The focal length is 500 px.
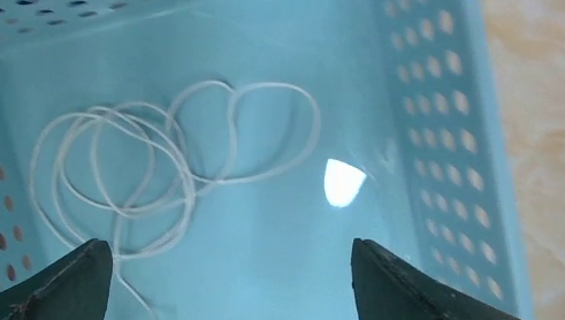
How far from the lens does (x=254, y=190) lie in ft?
0.841

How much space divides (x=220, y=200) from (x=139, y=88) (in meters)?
0.070

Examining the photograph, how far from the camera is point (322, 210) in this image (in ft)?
0.856

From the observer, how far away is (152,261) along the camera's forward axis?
0.254 m

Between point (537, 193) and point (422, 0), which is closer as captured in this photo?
point (422, 0)

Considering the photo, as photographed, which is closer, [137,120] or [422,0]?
[422,0]

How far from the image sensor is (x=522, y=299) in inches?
7.38

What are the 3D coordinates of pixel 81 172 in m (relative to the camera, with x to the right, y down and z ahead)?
(-0.103, 0.006, 0.245)

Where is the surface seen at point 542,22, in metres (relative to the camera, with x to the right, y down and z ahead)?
(0.130, -0.069, 0.268)

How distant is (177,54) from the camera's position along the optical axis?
0.807 ft

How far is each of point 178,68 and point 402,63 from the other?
10.6 centimetres

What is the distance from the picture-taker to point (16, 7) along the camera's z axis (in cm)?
19.1

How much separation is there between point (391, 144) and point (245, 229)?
8.7 centimetres

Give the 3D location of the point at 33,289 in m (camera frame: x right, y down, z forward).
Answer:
(-0.050, 0.026, 0.094)

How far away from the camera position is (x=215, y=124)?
0.251 m

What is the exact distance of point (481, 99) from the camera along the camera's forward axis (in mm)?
179

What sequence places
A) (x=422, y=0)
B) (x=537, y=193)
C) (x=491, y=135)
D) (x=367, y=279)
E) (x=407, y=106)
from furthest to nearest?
1. (x=537, y=193)
2. (x=407, y=106)
3. (x=422, y=0)
4. (x=491, y=135)
5. (x=367, y=279)

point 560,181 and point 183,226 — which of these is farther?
point 560,181

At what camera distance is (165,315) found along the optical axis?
0.257 metres

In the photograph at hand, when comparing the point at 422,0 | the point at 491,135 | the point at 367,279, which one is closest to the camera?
the point at 367,279

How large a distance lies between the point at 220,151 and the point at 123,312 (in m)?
0.100

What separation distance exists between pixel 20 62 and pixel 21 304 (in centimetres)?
18.9

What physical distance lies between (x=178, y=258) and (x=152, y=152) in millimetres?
57
